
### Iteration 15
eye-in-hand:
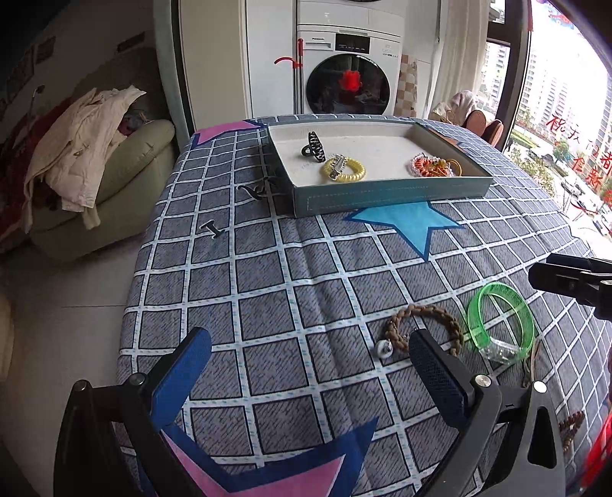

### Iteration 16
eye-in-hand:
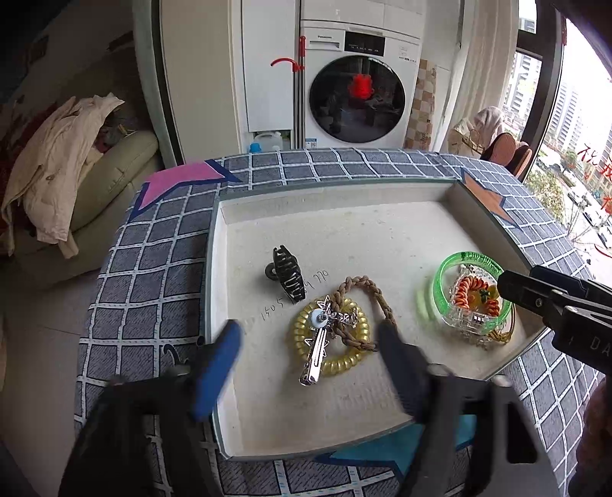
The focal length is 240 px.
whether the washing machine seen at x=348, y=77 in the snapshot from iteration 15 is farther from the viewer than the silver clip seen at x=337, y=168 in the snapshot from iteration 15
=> Yes
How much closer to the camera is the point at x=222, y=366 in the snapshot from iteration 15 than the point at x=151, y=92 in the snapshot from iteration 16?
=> 44.0 cm
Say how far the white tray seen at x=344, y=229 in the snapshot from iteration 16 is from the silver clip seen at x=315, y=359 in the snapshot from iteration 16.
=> 13.4 cm
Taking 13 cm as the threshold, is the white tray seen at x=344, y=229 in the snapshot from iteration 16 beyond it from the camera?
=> Yes
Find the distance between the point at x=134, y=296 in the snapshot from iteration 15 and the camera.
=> 16.5 cm
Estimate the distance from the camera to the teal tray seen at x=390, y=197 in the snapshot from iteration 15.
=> 23.1 cm
